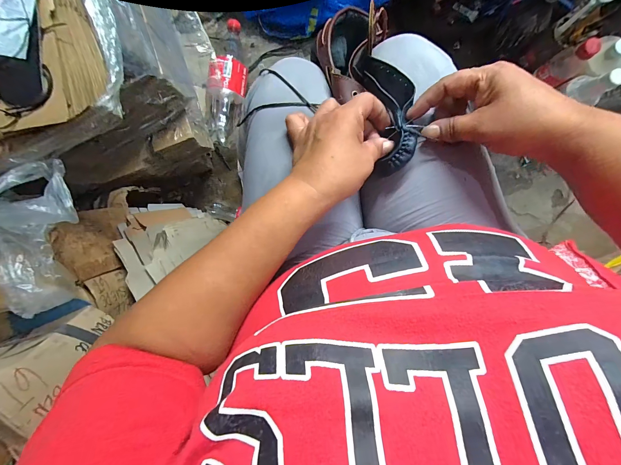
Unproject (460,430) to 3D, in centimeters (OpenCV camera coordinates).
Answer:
(6.2, 8.2, 11.8)

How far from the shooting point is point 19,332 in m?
0.415

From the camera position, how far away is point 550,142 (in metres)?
0.220

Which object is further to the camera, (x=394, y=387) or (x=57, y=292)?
(x=57, y=292)

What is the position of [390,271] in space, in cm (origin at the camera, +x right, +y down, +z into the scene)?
(5.6, 2.7, 20.0)

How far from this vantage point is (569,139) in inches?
8.36

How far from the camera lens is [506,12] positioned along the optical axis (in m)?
0.599

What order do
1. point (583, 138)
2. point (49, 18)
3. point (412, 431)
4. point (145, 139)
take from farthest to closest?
point (145, 139)
point (49, 18)
point (583, 138)
point (412, 431)

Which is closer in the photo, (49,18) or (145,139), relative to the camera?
(49,18)

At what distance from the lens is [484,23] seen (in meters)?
0.628

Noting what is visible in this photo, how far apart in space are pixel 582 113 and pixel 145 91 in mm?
553

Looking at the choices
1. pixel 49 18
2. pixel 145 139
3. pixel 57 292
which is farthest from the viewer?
pixel 145 139

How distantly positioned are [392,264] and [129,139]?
0.545 meters

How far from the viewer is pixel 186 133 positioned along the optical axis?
0.551 meters

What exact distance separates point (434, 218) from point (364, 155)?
0.108 m

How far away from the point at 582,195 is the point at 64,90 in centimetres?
51.3

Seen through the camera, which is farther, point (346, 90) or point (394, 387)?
point (346, 90)

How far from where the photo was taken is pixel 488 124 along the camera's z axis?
23.8 cm

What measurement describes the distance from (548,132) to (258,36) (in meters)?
0.739

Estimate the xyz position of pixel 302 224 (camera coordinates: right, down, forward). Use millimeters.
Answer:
(-7, -7, 243)

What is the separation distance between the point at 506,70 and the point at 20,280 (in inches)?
21.67

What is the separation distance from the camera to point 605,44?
545 mm

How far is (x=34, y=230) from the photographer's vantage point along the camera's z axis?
336mm
